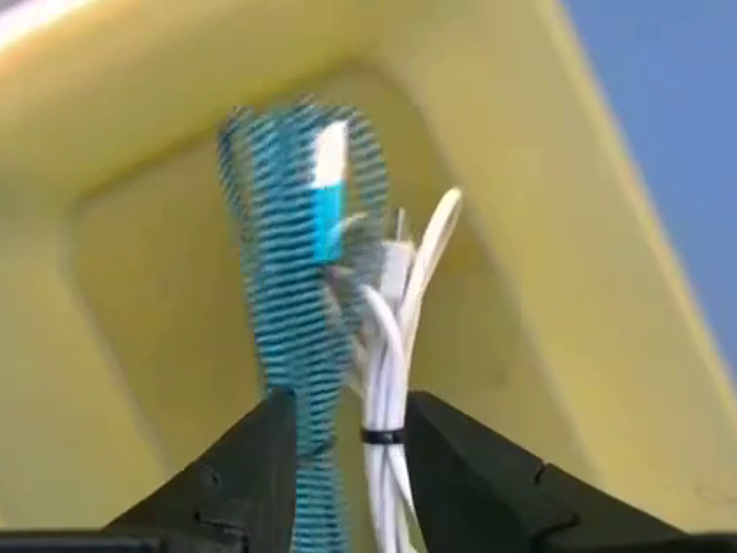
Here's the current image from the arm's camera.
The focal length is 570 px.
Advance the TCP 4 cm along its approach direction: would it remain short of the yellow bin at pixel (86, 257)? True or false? True
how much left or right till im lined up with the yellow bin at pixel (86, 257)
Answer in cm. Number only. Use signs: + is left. 7.4
